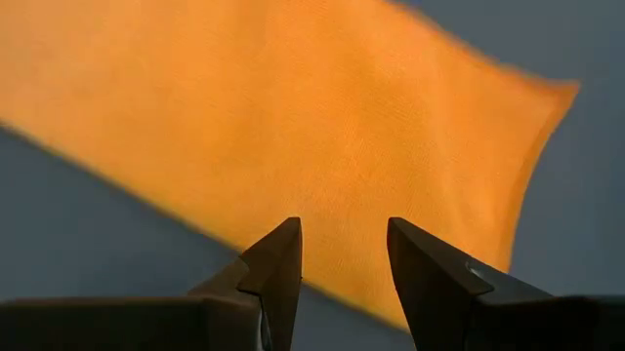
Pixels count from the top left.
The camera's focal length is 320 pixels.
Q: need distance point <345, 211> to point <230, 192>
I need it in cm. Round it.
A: 6 centimeters
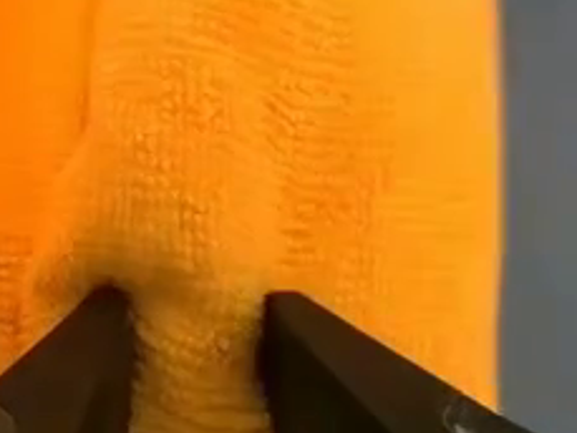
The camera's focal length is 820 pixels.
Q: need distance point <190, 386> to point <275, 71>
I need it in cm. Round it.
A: 4 centimeters
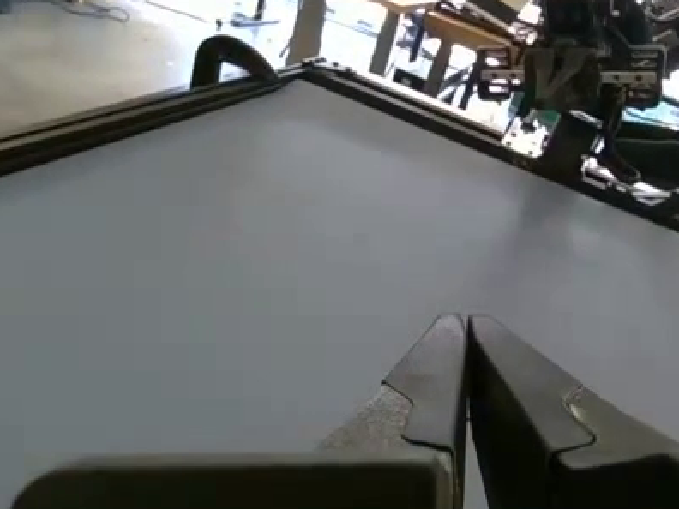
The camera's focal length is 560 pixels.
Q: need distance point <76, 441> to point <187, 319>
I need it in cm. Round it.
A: 10 centimeters
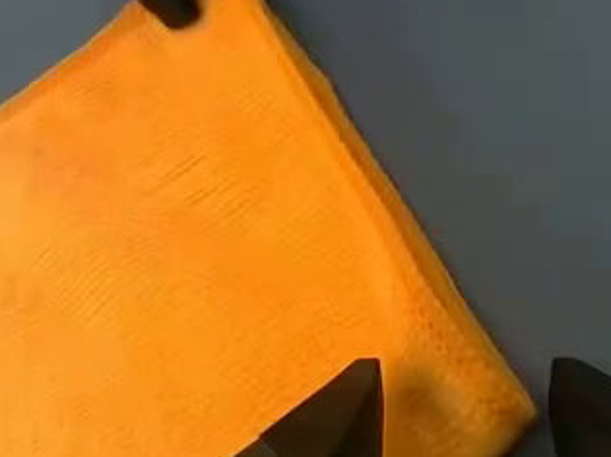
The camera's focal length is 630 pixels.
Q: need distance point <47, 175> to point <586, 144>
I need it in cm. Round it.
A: 13 centimeters
